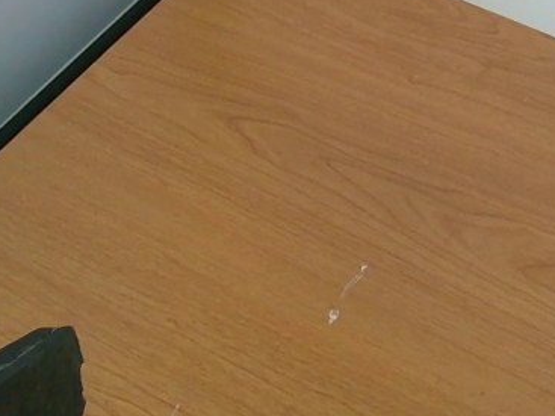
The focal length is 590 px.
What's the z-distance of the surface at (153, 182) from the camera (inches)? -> around 14.4 in
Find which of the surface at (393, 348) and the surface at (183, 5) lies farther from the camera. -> the surface at (183, 5)
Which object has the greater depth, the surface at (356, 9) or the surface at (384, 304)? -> the surface at (356, 9)
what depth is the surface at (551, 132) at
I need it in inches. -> around 15.3 in
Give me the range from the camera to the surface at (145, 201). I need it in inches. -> around 14.1 in
